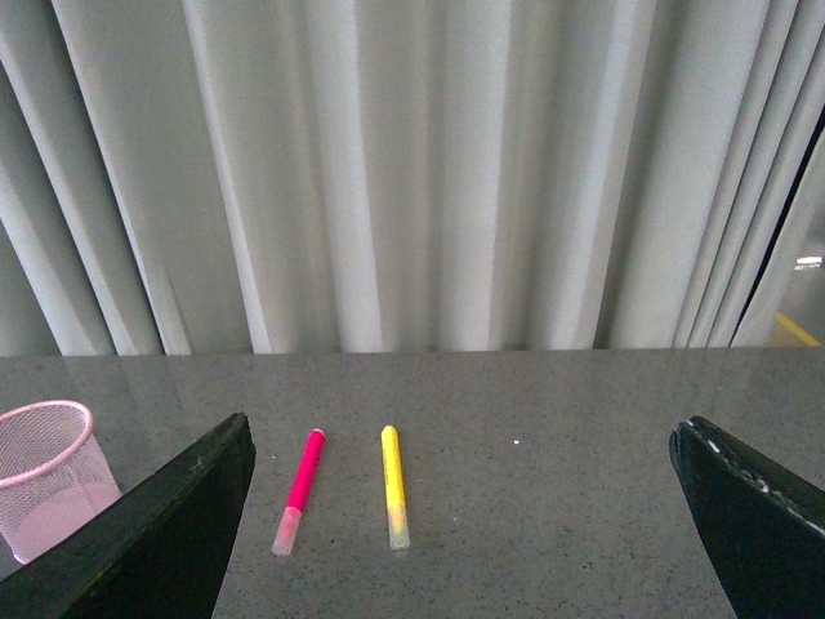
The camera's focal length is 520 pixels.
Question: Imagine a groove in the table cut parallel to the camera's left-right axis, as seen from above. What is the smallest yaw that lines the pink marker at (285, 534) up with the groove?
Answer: 85°.

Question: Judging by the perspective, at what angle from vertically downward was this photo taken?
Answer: 63°.

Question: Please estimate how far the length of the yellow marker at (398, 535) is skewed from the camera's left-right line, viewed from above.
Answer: 84°.

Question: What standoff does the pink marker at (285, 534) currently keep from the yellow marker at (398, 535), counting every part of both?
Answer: 5.8cm.

